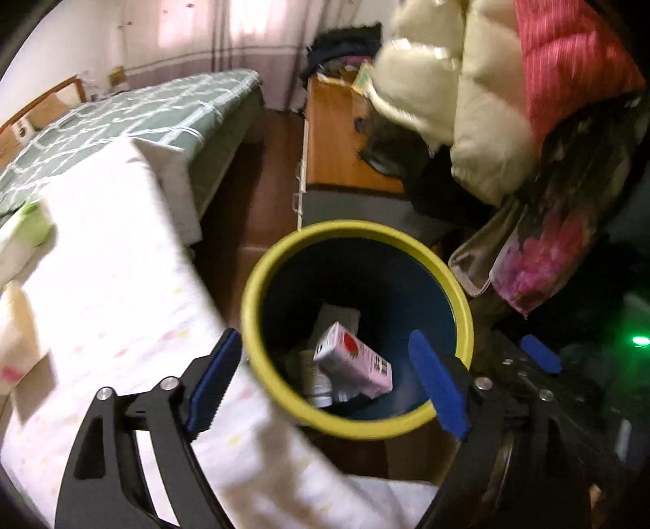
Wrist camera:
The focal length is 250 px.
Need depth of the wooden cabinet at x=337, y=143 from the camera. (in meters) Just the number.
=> 0.716
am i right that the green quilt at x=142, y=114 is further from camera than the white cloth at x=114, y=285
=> yes
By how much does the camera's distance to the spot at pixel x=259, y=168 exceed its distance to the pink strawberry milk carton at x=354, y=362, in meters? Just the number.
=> 1.379
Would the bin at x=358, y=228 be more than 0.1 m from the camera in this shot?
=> yes
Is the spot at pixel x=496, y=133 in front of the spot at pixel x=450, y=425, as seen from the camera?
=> no
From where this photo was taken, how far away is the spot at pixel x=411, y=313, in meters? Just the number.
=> 0.320
